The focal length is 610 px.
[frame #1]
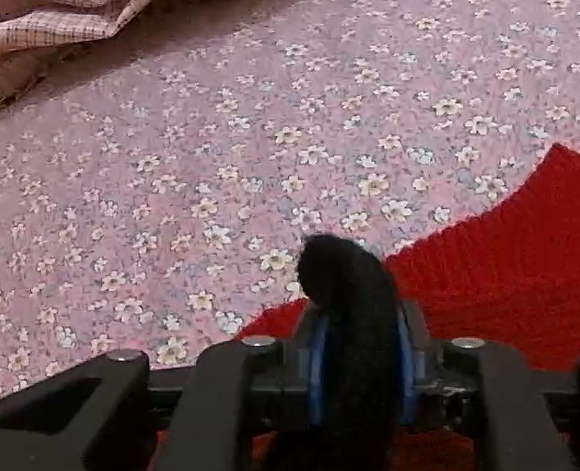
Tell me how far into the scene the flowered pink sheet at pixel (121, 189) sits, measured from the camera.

Roughly 280 millimeters.

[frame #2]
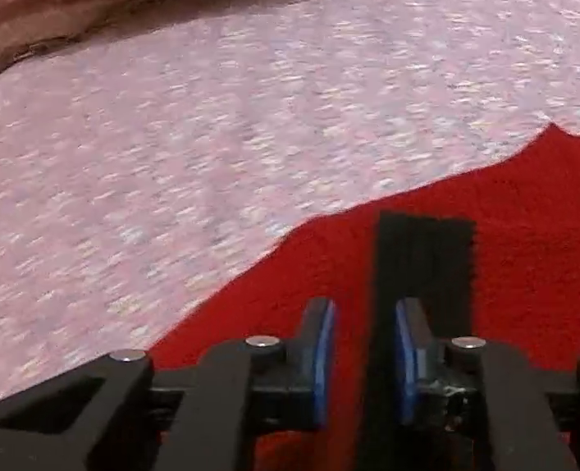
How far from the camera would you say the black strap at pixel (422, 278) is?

Roughly 203 millimeters.

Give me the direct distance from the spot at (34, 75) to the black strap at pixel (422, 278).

Roughly 327 millimeters.

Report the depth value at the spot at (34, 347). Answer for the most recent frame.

Roughly 241 millimeters.

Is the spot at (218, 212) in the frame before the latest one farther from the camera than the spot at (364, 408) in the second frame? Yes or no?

Yes.

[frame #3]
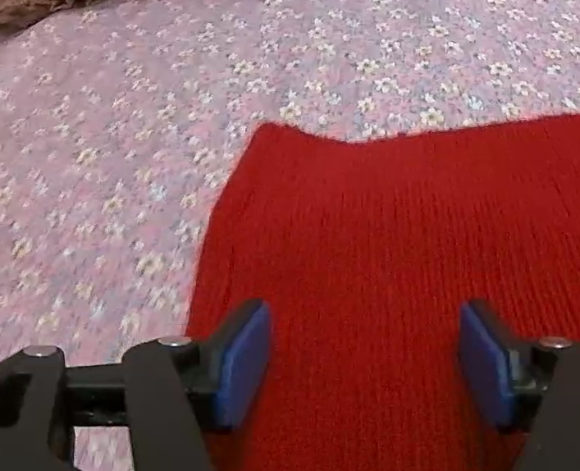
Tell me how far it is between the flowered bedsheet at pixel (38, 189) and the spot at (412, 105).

Roughly 197 millimeters.

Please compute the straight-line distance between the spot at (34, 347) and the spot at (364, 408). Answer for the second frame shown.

Roughly 147 millimeters.

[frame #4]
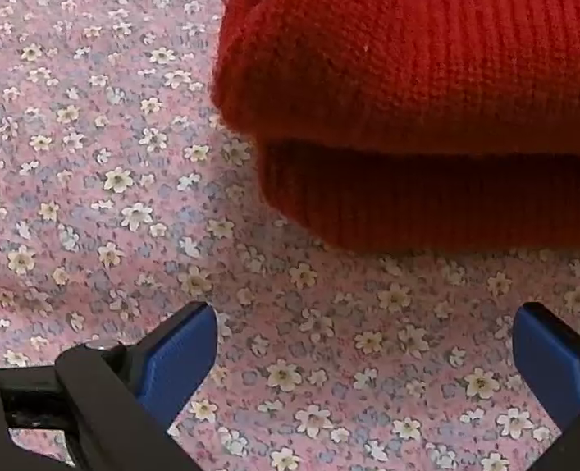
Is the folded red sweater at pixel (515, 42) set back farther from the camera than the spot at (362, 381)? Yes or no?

No.

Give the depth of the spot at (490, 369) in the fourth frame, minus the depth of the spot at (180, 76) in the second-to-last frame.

-152 millimeters.

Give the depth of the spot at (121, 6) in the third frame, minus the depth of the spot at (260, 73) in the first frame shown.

103 millimeters.

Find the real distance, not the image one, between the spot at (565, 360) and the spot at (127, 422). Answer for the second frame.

Roughly 145 millimeters.

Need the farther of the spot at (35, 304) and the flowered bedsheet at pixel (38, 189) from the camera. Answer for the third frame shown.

The flowered bedsheet at pixel (38, 189).

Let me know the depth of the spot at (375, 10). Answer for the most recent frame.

Roughly 145 millimeters.

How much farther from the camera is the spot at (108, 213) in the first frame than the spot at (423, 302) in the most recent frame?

68 millimeters.

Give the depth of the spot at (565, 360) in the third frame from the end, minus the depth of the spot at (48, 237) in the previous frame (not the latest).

-99 millimeters.

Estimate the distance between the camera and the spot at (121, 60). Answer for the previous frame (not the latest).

Roughly 366 millimeters.

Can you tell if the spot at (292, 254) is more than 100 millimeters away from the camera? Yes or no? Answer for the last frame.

Yes.

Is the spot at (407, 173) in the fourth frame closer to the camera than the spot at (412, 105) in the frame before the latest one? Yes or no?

Yes.

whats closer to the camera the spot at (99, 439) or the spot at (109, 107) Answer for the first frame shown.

The spot at (99, 439).

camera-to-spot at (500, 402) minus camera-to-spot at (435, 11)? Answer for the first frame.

Roughly -220 millimeters.

